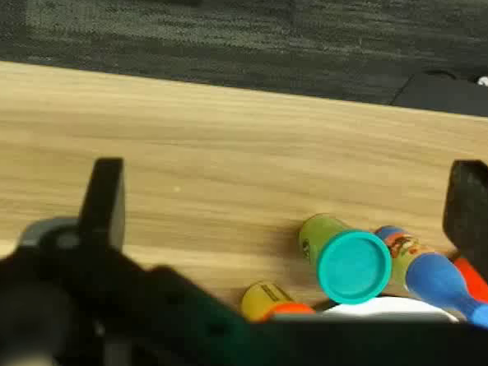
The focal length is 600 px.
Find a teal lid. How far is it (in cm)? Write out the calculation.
Pixel: (355, 255)
Edge pixels: (317, 267), (390, 267)
Size in pixels = 390 − 317 = 73 px
Actual size ≈ 5.0 cm
Distance from the camera = focal length × actual size ÷ size in pixels = 600 × 5.0 ÷ 73 = 41.1 cm
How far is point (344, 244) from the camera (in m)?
0.394
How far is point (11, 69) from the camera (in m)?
0.396
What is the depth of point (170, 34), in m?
1.501
